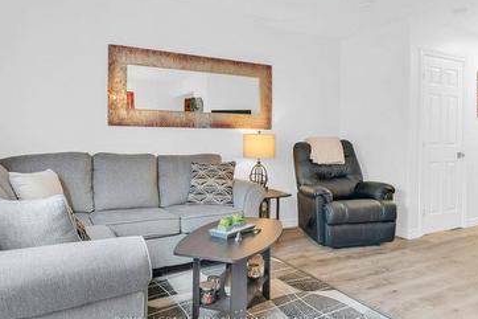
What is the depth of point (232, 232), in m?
2.20
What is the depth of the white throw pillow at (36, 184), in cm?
248.0
